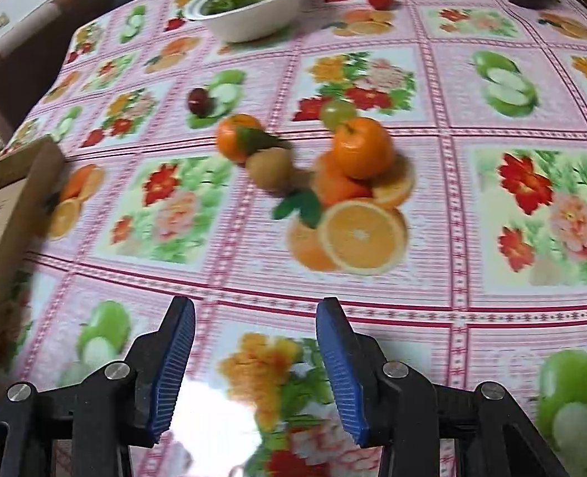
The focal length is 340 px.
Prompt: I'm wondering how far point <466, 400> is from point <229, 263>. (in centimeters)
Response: 14.2 cm

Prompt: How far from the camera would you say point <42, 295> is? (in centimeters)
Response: 20.6 cm

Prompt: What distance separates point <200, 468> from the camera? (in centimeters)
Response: 12.4 cm

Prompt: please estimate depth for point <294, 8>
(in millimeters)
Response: 315 mm

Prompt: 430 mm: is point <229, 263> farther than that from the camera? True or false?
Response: false

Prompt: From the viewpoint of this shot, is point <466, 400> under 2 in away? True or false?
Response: false

